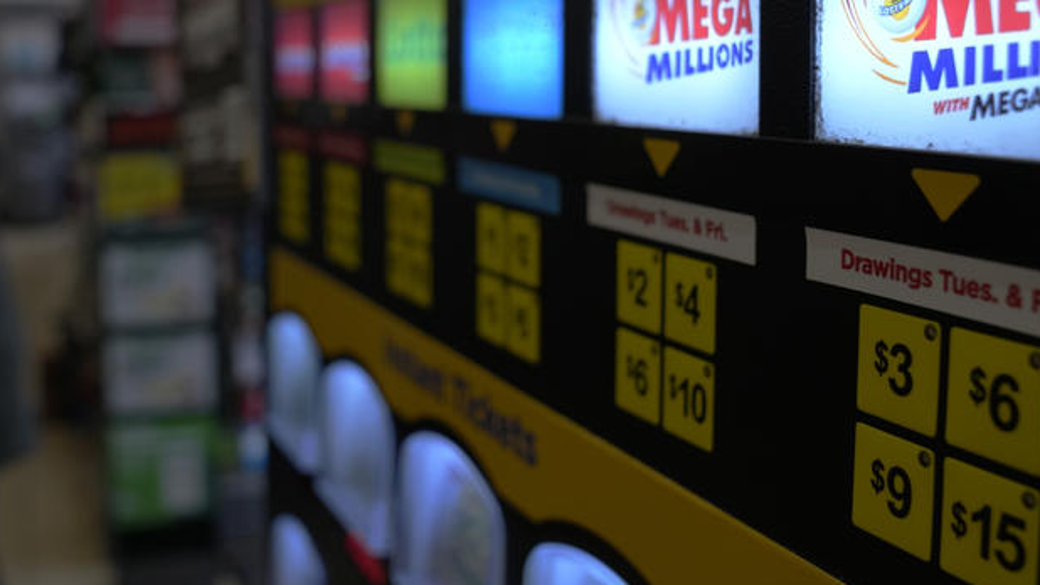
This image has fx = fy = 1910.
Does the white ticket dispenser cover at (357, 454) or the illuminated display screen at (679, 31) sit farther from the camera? The white ticket dispenser cover.
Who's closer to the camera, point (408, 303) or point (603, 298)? Point (603, 298).
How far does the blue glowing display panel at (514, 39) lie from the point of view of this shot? Around 86.8 cm.
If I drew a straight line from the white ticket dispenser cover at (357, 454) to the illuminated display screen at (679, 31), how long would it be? Around 51.9 cm.
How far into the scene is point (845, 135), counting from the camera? Around 64.9 cm.
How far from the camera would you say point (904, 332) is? Around 62.5 cm.
